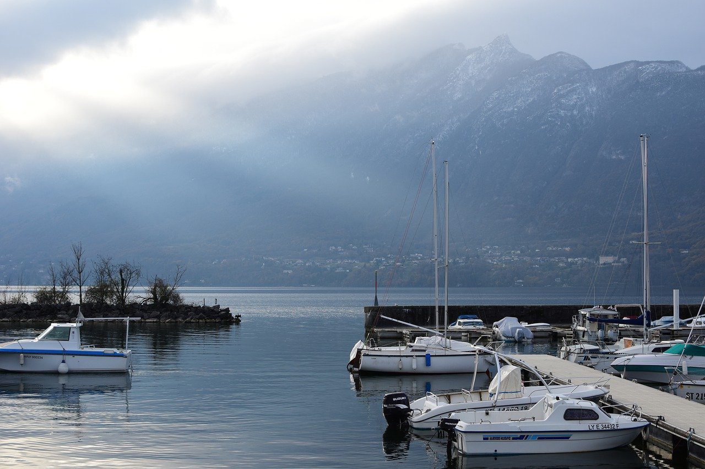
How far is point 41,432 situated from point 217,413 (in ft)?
22.8

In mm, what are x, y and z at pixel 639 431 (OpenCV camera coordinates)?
(9718, 6702, 23984)

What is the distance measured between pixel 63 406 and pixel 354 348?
56.3 feet

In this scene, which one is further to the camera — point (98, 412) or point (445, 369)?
point (445, 369)

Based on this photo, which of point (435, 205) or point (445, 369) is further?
point (435, 205)

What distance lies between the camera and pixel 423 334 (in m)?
70.2

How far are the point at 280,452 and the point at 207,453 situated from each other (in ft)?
7.93

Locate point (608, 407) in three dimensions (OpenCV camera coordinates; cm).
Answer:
(1007, 683, 2784)

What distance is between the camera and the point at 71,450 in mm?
23812

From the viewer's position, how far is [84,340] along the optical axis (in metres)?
63.2

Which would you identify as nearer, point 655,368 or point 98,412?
point 98,412

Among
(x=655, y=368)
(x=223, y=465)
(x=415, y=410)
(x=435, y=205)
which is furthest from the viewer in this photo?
(x=435, y=205)

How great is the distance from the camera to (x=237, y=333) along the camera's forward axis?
74375 millimetres

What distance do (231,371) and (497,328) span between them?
33165 mm

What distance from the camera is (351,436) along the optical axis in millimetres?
26500

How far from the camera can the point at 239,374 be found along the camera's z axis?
140ft

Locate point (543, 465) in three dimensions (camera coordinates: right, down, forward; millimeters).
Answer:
(6107, 7382, 22578)

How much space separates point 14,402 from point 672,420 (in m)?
27.8

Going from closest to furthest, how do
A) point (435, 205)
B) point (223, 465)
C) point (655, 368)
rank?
point (223, 465) < point (655, 368) < point (435, 205)

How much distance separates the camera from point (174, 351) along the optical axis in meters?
55.8

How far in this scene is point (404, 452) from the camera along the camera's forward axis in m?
24.4

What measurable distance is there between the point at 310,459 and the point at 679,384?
59.1 ft

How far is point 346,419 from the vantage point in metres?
29.5
